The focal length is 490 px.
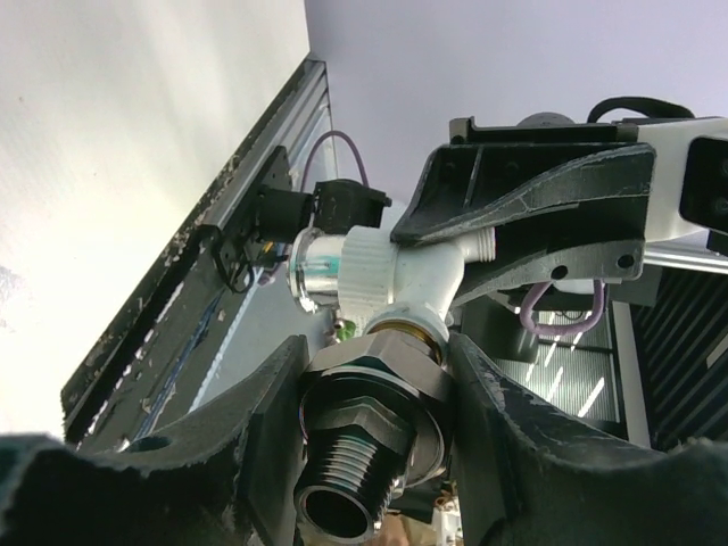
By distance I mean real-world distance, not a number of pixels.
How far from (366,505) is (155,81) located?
38.1 cm

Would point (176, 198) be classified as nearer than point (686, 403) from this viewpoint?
Yes

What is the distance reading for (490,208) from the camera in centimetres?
19.4

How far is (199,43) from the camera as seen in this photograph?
1.424ft

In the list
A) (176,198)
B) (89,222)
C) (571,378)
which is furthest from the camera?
(571,378)

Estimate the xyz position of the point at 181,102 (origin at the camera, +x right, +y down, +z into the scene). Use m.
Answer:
(-0.154, -0.144, 0.422)

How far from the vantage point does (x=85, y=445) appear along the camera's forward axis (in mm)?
362

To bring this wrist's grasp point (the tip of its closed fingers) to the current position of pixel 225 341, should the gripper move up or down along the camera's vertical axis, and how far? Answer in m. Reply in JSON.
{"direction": "down", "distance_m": 0.058}

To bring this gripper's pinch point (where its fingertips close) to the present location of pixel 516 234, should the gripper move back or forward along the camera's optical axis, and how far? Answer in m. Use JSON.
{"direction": "forward", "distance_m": 0.076}

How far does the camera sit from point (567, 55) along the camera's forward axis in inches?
25.91

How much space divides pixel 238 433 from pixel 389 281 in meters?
0.113

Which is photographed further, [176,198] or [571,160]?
[176,198]

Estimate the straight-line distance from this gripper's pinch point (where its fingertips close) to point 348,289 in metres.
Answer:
0.039

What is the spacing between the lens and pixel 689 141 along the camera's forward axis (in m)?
0.226

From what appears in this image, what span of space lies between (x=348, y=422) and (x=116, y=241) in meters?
0.320

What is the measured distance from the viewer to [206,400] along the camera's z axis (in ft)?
1.723

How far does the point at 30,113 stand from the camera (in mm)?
283

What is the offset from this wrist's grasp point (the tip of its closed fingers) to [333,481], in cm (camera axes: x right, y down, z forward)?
(-1.1, 2.4, -4.8)

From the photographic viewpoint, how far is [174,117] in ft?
1.363

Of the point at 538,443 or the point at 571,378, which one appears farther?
the point at 571,378

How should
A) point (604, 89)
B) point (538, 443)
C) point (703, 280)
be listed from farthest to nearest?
point (703, 280) → point (604, 89) → point (538, 443)

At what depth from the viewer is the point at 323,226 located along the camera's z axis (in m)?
0.531

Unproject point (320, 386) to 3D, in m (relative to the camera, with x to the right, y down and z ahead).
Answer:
(-0.010, 0.027, 0.118)

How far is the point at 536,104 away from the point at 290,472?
0.741 metres

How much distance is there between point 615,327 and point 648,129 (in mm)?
4699

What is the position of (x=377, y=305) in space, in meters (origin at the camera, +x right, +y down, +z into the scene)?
(0.005, 0.012, 0.182)

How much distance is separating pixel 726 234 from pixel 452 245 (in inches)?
5.23
